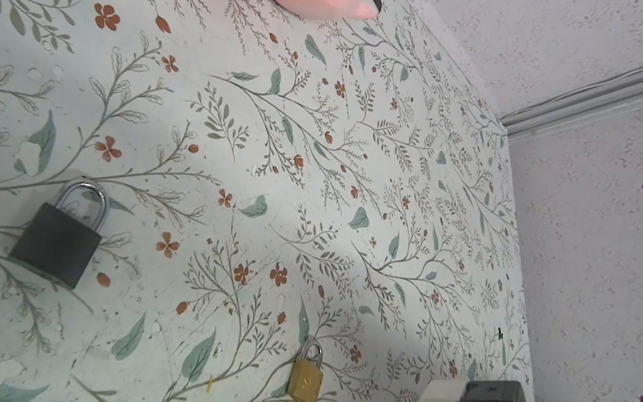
- depth to the spot at pixel (x=515, y=58): 75 cm
- camera-to-spot at pixel (x=83, y=300) distance: 19 cm
- the spot at pixel (x=617, y=320) z distance from camera: 67 cm
- more distant: the spot at pixel (x=54, y=271) or the spot at pixel (x=532, y=66): the spot at pixel (x=532, y=66)
